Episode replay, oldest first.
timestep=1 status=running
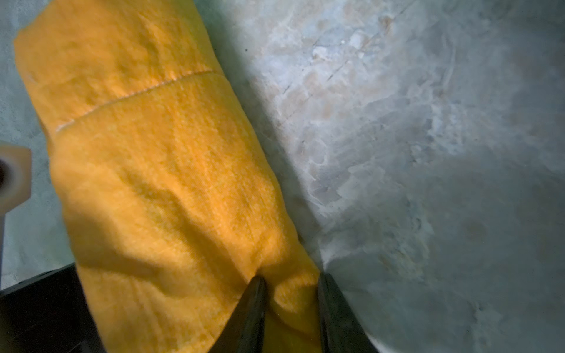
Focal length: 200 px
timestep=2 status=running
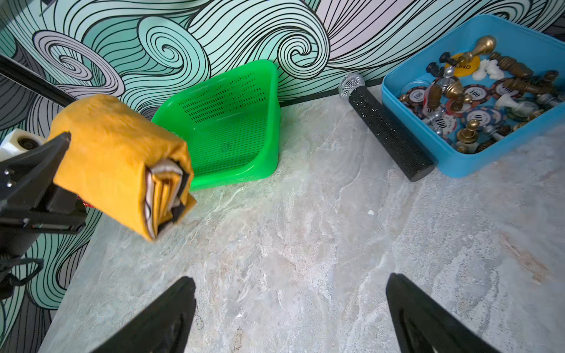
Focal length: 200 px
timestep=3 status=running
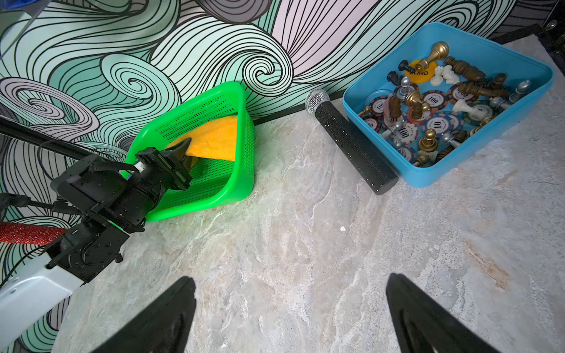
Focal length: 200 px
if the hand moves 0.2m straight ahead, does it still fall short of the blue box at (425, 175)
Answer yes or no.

no

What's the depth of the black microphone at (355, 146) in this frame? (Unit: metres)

0.313m

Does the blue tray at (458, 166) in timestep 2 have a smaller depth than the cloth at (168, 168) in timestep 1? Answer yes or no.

no

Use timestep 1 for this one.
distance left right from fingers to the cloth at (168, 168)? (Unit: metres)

left 0.051m

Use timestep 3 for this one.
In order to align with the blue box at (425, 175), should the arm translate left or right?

right

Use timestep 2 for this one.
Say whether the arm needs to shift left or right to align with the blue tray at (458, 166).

right

